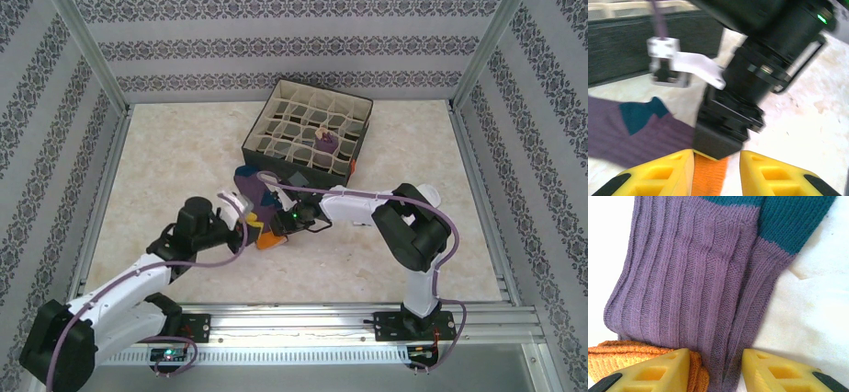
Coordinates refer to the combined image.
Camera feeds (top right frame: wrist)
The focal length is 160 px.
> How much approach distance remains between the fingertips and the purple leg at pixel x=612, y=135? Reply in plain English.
Close to 10.4 centimetres.
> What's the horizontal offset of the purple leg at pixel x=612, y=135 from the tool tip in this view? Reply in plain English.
Roughly 14.3 centimetres left for the purple leg at pixel x=612, y=135.
